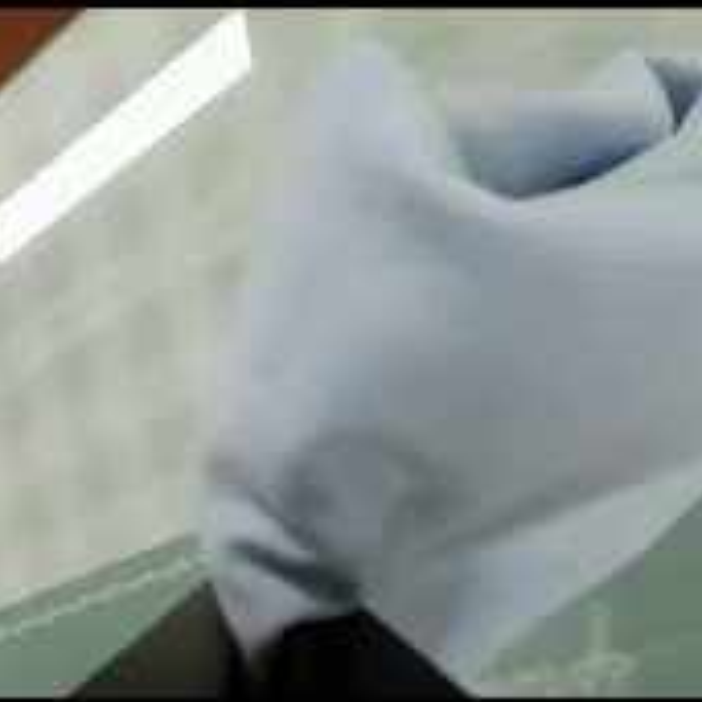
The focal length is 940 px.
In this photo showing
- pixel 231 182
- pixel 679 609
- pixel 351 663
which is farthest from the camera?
pixel 231 182

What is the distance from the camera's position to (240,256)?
57.2 cm

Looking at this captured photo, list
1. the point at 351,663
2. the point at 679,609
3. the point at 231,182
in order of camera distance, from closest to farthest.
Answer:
the point at 351,663 → the point at 679,609 → the point at 231,182

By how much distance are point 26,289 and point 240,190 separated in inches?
8.23

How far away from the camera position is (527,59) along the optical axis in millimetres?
477

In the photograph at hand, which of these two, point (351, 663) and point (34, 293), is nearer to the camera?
point (351, 663)

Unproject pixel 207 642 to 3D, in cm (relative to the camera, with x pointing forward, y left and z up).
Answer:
(14.9, 2.3, -4.7)

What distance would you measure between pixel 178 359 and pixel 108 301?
76mm

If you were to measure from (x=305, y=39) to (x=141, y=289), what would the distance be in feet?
0.620

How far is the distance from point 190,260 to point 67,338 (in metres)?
0.127

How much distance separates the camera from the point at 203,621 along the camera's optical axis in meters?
0.157

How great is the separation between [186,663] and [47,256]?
577mm

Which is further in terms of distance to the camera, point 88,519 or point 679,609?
point 88,519

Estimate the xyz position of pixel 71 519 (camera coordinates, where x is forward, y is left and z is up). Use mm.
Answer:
(650, 198, -120)

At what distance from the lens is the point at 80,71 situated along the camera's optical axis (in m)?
0.651

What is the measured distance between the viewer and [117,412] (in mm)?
627

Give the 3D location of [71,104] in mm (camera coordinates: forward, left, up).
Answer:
(655, 195, 173)

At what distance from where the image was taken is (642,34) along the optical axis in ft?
1.469

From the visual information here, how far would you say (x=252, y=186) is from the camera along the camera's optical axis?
0.568 meters

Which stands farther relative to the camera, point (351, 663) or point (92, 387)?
point (92, 387)

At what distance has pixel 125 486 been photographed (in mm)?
622

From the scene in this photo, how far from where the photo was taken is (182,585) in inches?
23.42

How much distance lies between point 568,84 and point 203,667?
391 millimetres
